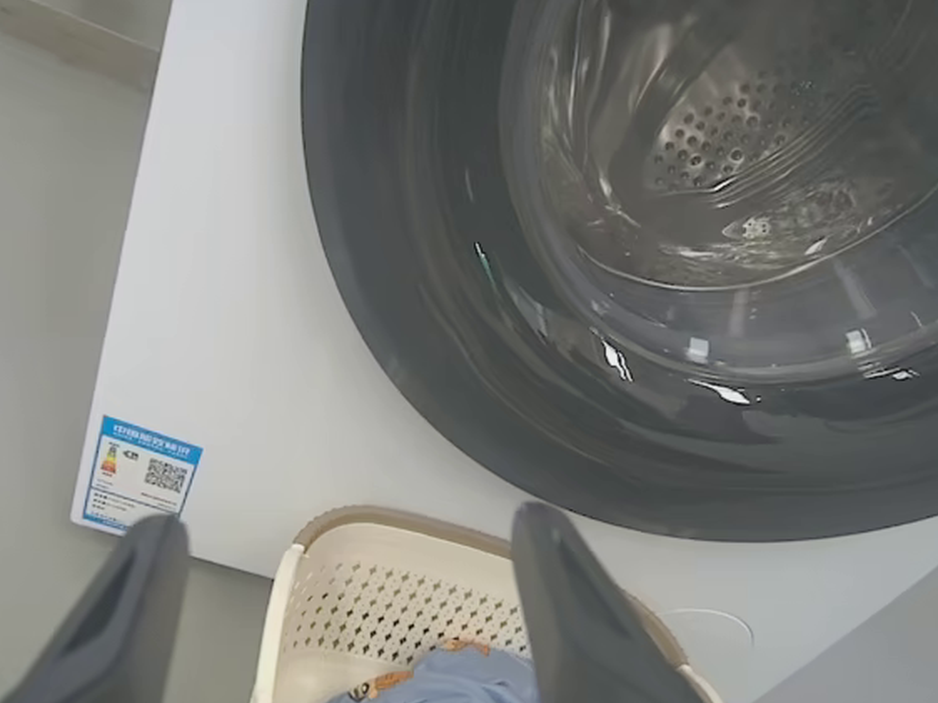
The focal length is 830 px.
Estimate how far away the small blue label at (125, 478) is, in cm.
51.7
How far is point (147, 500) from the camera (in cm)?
53.0
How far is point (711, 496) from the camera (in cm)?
46.3
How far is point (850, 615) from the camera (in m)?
0.599
